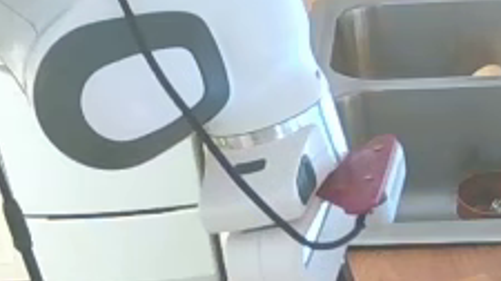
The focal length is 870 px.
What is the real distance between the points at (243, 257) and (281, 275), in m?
0.03
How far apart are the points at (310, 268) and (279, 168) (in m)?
0.07
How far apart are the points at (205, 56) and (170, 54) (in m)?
0.02
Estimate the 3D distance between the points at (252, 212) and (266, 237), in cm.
1.8
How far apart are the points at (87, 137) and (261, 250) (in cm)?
12.0
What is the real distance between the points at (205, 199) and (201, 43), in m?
0.10
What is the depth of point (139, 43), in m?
0.48
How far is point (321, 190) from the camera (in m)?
0.57
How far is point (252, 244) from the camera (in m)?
0.52
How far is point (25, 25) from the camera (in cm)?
56.8
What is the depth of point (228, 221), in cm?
51.9
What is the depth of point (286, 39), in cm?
51.9
